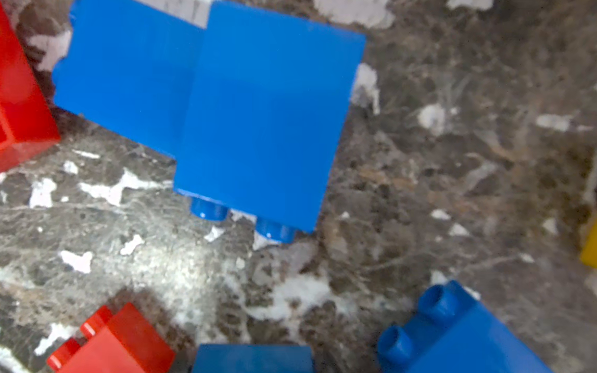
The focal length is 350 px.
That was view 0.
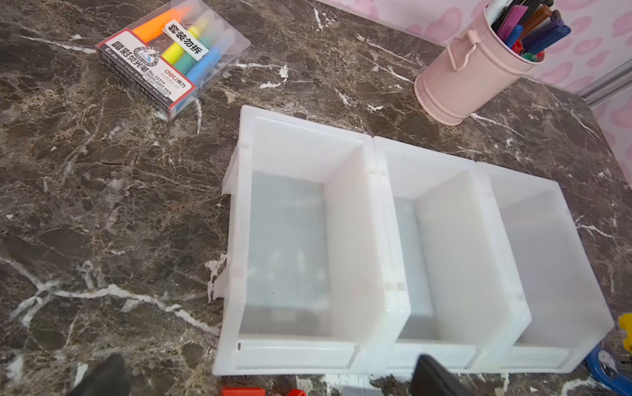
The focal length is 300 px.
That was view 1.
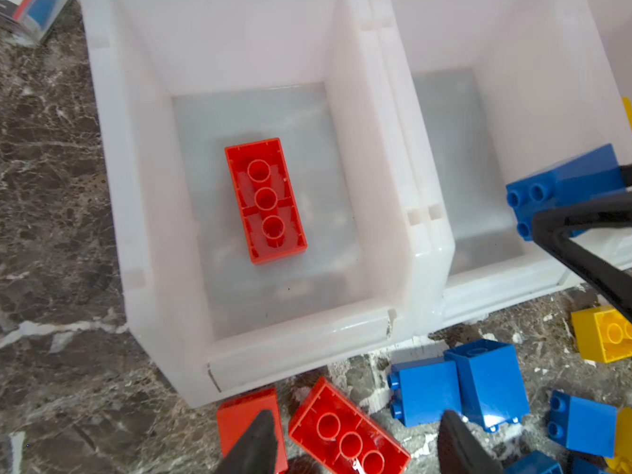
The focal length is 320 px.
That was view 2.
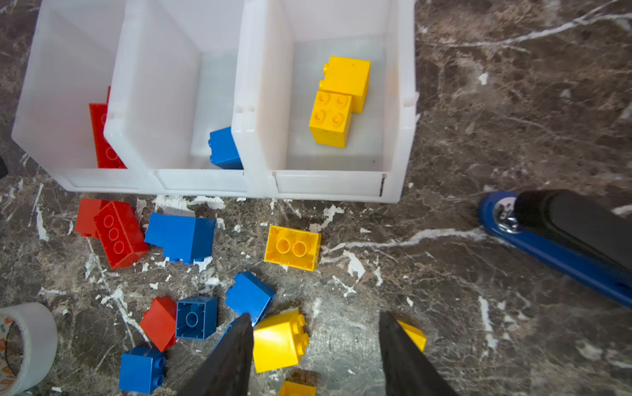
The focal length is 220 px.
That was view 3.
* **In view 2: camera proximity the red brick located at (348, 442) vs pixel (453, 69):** the red brick located at (348, 442)
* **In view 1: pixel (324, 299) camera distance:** 28.5 cm
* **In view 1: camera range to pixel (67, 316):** 18.9 cm
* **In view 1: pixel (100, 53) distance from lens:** 26.3 cm
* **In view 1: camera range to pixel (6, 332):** 17.0 cm
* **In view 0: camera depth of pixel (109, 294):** 10.9 cm
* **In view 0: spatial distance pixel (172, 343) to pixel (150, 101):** 7.3 cm
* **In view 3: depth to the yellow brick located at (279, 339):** 18.8 cm
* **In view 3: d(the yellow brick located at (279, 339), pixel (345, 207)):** 12.4 cm
